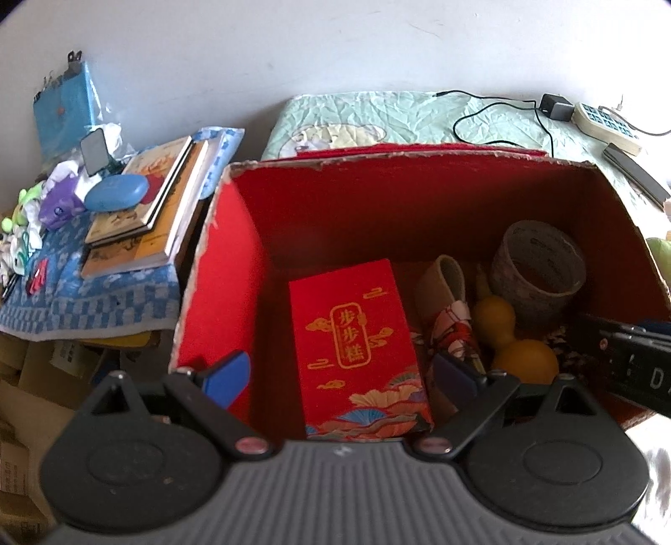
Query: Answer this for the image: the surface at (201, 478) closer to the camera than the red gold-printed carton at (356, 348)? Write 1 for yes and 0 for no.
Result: 1
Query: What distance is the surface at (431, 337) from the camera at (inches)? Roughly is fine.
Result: Approximately 9 inches.
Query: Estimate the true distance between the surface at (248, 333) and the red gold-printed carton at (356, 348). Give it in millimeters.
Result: They're about 82 millimeters apart.
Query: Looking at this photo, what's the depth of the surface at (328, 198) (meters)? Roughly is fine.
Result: It's 0.23 meters away.
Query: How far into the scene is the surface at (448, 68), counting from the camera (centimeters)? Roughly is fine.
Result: Estimated at 46 centimeters.
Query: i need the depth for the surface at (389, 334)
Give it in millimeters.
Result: Looks like 210 millimeters.
